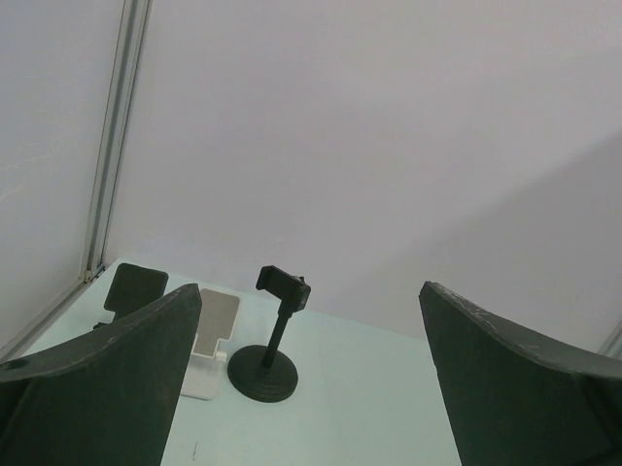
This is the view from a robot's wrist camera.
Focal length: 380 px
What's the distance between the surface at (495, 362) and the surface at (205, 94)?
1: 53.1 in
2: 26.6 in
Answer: 2: 26.6 in
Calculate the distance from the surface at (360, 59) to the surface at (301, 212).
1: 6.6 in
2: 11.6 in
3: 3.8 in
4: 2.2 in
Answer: 2: 11.6 in
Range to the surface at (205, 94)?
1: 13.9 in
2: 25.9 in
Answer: 2: 25.9 in
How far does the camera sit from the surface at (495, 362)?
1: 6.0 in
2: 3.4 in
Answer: 2: 3.4 in
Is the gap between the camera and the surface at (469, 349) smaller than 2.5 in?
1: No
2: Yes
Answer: 1: No
